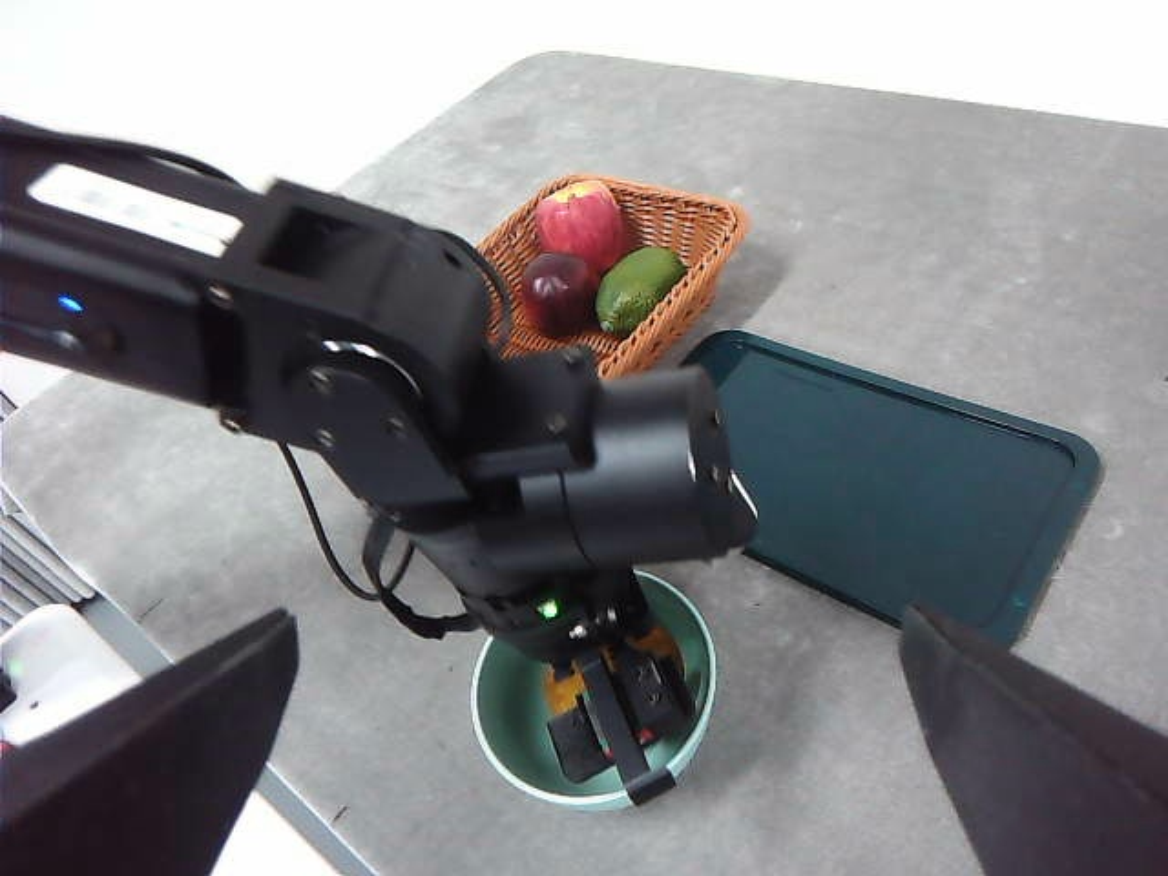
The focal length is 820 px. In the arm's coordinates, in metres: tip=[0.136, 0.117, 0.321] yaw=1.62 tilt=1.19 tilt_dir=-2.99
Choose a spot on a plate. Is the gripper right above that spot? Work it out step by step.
Plate: pixel (893, 482)
Where the gripper would land: below the picture
Offset right in the picture ~ 0.108 m
Offset up in the picture ~ 0.268 m
Picture right, in the arm's axes = (cos(yaw), sin(yaw)) = (cos(1.62), sin(1.62)) = (-0.049, 0.999)
Picture up, in the arm's axes = (-sin(yaw), cos(yaw)) = (-0.999, -0.049)
Move = offset right * picture right + offset up * picture up = 0.108 * (-0.049, 0.999) + 0.268 * (-0.999, -0.049) = (-0.273, 0.095) m
New position = tip + move = (0.136, 0.117) + (-0.273, 0.095) = (-0.137, 0.212) m
Length of the move = sqrt((-0.273)**2 + 0.095**2) = 0.289 m
Lined up (within 0.02 m)? 0.289 >= 0.02, so no
